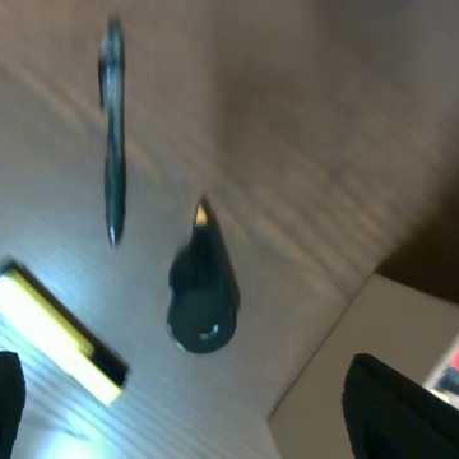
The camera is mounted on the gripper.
What distance is the yellow highlighter @ (x=37, y=314) from the robot's fingertips? Answer: Approximately 19.8 centimetres.
